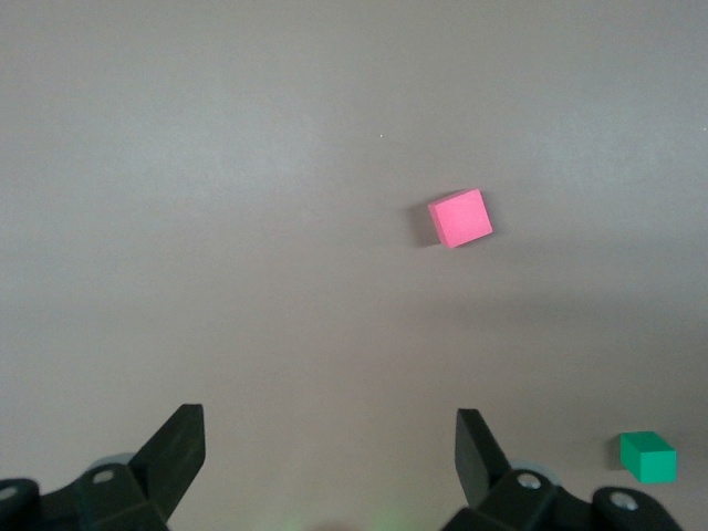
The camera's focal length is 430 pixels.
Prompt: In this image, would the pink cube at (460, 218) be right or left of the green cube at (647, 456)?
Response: Left

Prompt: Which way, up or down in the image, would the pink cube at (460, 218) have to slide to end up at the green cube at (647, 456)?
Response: Down

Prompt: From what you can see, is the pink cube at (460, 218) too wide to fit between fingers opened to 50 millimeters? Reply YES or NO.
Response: YES

